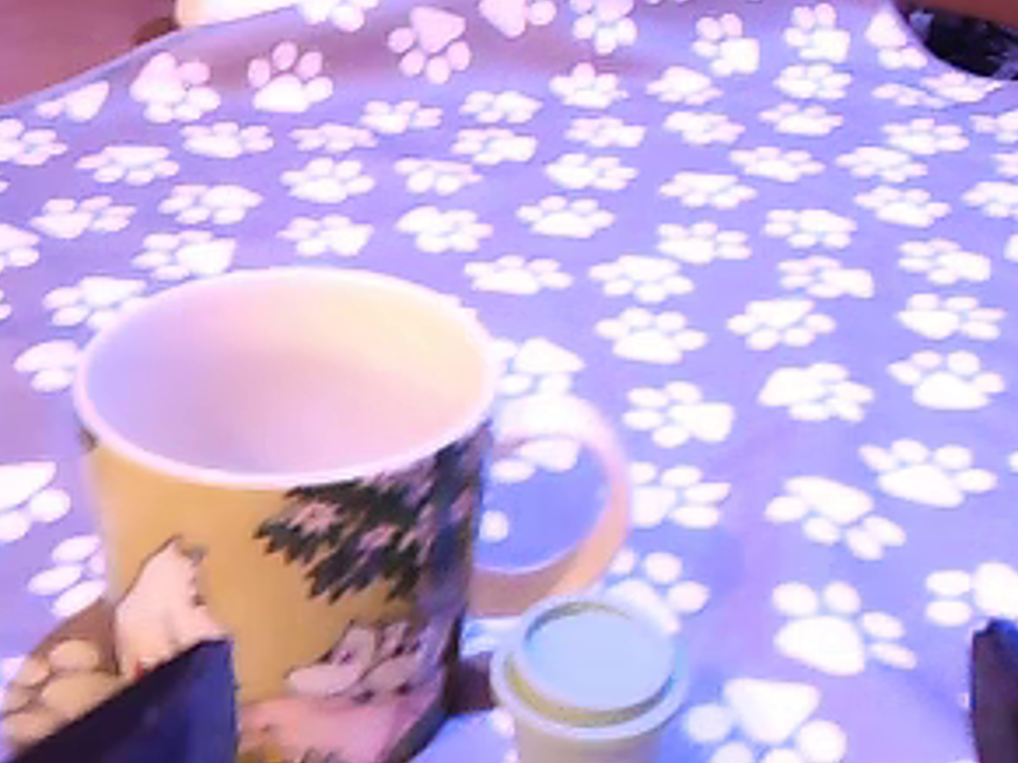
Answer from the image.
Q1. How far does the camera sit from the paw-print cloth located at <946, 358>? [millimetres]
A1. 483 millimetres

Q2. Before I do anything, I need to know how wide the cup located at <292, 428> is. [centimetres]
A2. 9.7 centimetres

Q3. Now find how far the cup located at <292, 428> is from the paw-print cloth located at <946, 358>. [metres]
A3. 0.222 metres

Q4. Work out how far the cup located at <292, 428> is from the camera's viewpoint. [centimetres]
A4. 35.4 centimetres

